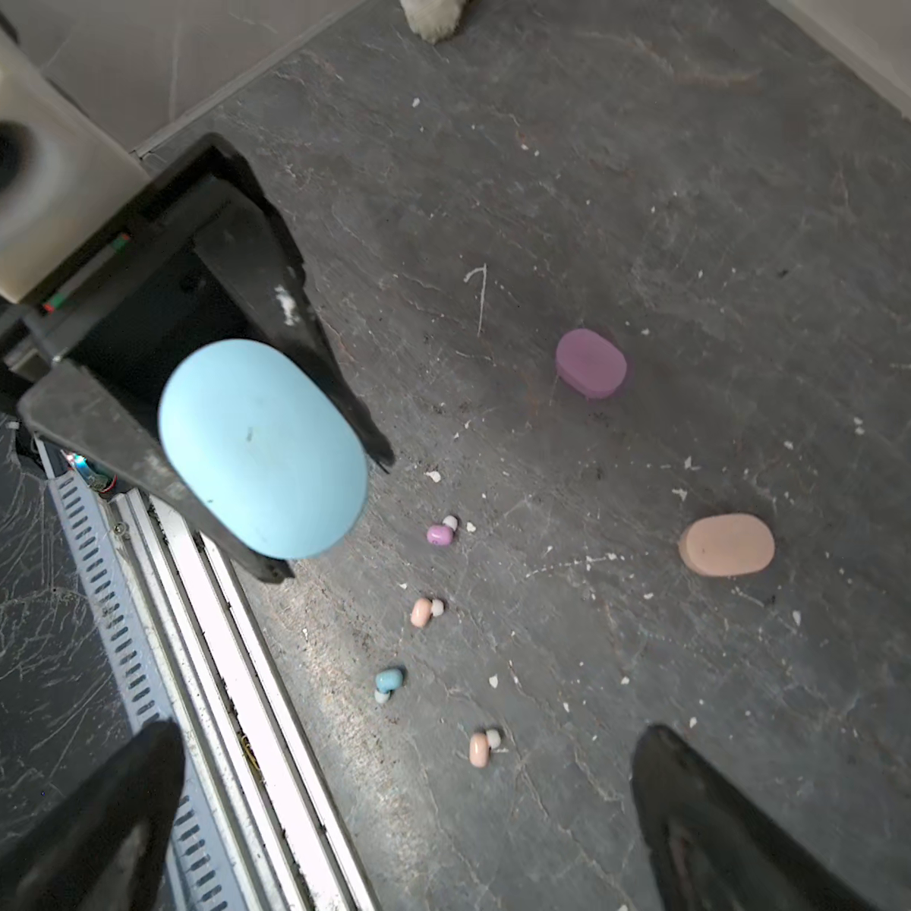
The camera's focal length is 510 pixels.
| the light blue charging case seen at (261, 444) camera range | 12.9 cm |
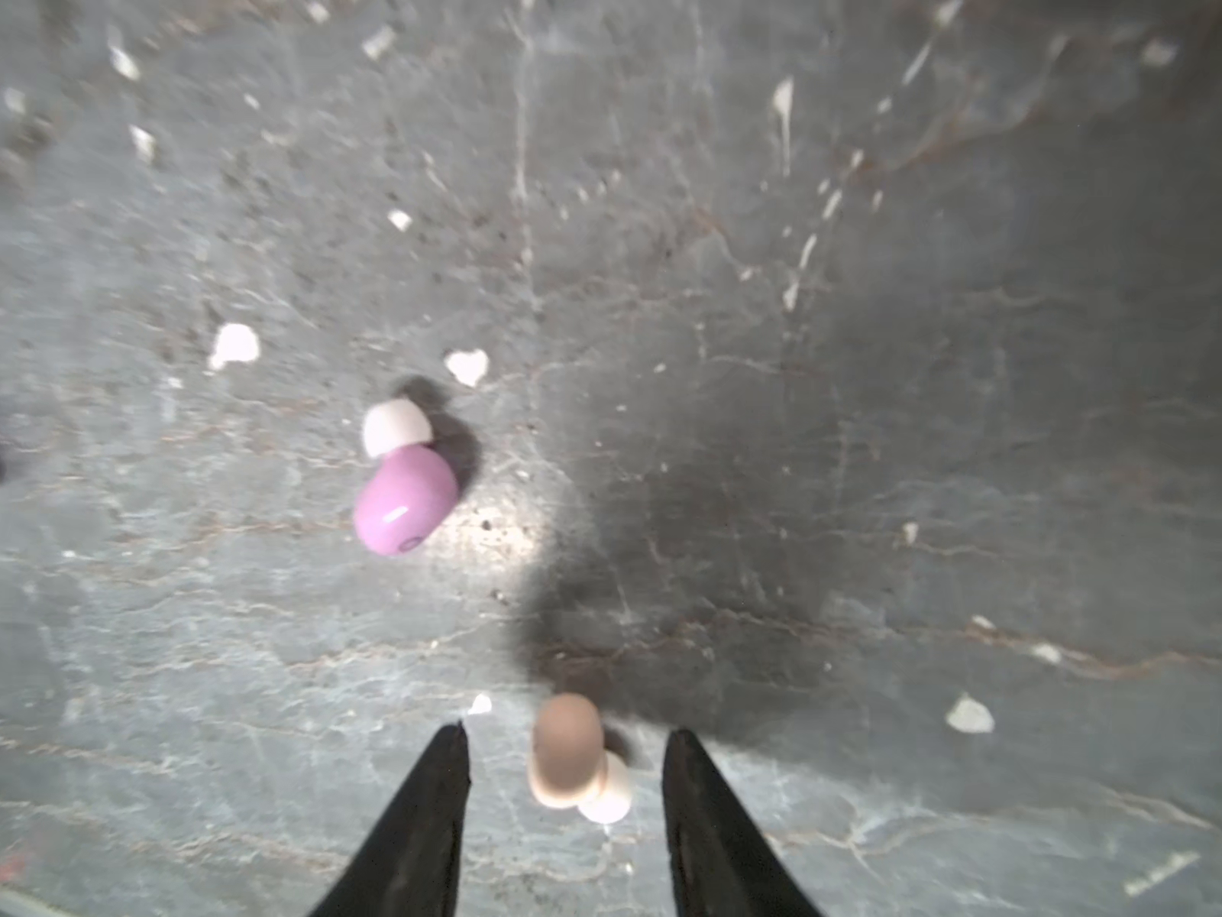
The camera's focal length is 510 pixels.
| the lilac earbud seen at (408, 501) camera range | 9.2 cm |
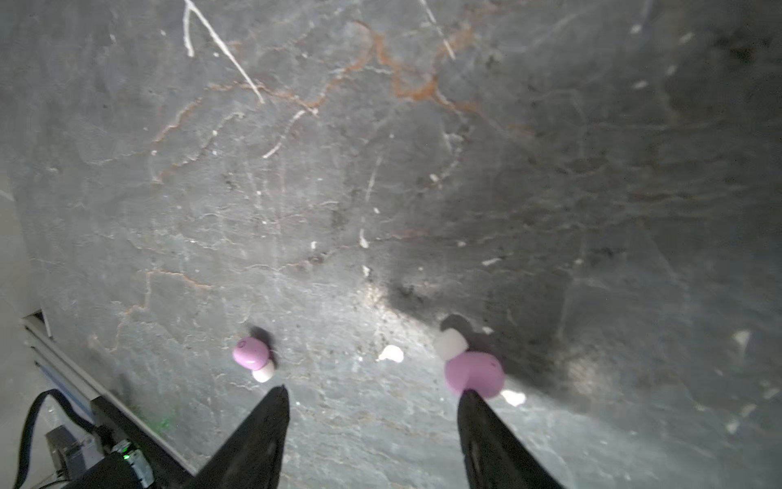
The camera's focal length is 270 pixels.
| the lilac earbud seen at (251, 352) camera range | 15.9 cm |
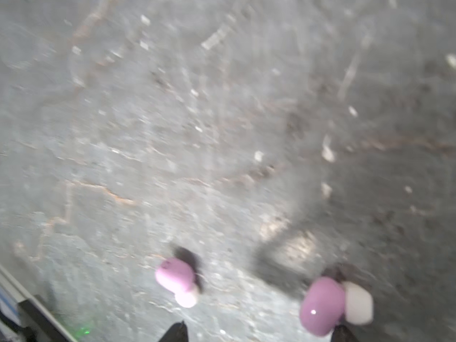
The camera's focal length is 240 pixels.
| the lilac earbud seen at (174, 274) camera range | 12.9 cm |
